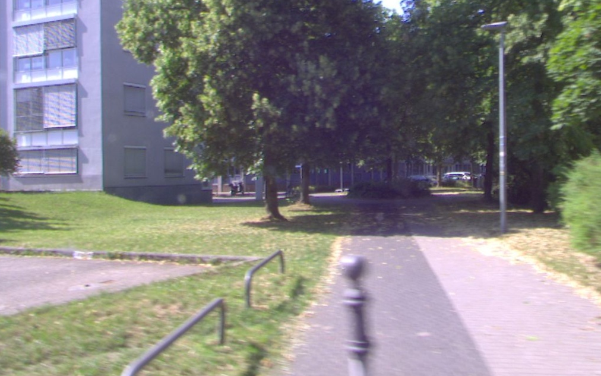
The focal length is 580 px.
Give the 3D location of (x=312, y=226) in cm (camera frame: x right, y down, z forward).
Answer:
(36, 101, 1635)

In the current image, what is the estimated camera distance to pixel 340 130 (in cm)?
1560

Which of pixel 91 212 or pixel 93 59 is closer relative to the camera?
pixel 91 212

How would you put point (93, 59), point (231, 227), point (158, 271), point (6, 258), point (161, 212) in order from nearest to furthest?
point (158, 271) → point (6, 258) → point (231, 227) → point (161, 212) → point (93, 59)

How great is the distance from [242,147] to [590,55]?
8787 mm

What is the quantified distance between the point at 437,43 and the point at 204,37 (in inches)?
238

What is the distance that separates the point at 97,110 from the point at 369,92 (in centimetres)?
1775

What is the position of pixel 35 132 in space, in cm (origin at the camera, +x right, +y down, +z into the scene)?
(-1350, -279, 3146)

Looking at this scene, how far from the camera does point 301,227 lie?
51.5 feet

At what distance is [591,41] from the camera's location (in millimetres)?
9797

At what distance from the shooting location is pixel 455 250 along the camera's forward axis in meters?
10.5

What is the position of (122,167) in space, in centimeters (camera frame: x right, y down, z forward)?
(-877, -101, 3018)

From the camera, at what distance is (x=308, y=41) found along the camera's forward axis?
1561 cm

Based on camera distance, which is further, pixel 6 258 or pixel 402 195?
pixel 402 195

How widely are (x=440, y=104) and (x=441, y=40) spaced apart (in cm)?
171

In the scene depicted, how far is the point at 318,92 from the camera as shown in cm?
1386

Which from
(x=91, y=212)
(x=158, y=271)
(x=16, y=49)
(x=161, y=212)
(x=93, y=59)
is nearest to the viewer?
(x=158, y=271)

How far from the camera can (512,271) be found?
835 centimetres

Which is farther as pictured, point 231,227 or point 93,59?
point 93,59

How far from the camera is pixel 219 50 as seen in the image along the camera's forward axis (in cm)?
1477

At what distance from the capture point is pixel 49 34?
30904 millimetres

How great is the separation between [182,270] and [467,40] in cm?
1029

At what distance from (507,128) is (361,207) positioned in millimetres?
11428
